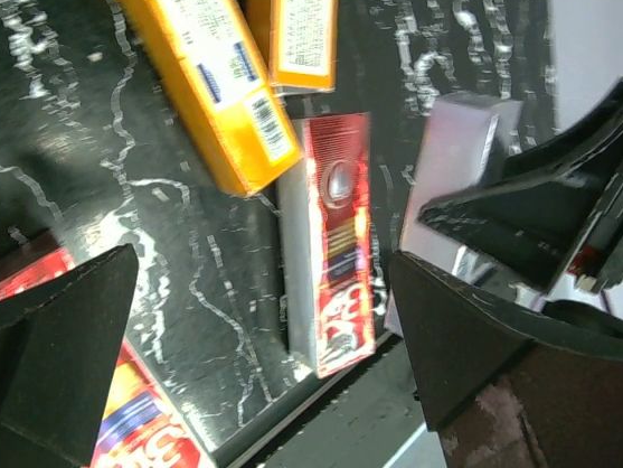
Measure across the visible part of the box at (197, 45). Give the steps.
Real size: about 5.8 cm
Endpoints: (157, 68), (244, 20)
Size in pixels = sqrt((244 - 157)^2 + (68 - 20)^2) = 99 px
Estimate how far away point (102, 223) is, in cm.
26.1
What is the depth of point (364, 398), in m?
0.420
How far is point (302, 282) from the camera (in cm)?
32.2
